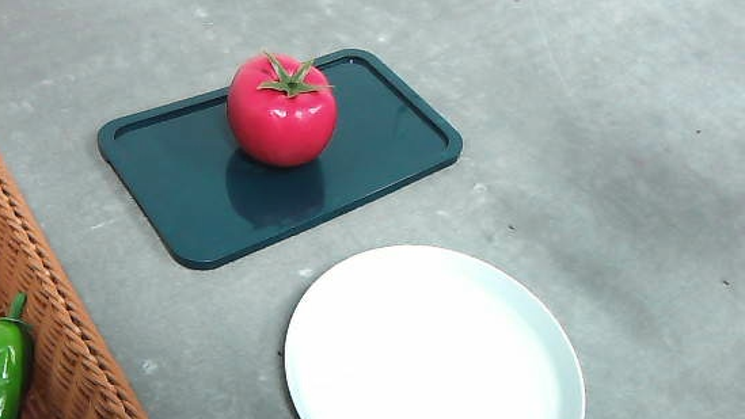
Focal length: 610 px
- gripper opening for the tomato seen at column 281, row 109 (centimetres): 8.1
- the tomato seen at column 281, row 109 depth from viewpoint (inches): 17.2
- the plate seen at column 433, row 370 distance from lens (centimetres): 39.2
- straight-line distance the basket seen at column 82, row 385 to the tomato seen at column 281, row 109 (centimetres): 23.8
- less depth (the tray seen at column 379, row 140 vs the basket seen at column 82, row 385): basket
